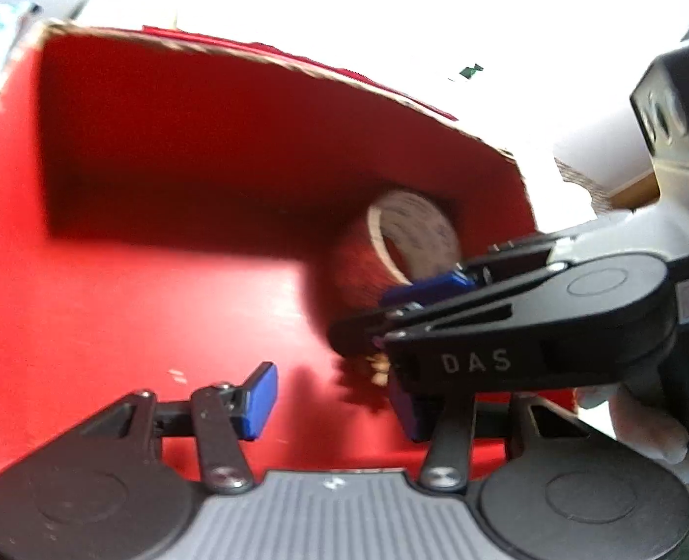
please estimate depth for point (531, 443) 66 millimeters or so.
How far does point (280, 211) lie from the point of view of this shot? 259 millimeters.
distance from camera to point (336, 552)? 42 millimeters, roughly.
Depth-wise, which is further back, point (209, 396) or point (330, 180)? point (330, 180)
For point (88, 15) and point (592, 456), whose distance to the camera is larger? Point (88, 15), it's more distant.
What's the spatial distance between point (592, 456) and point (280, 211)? About 241 millimeters, straight-line.
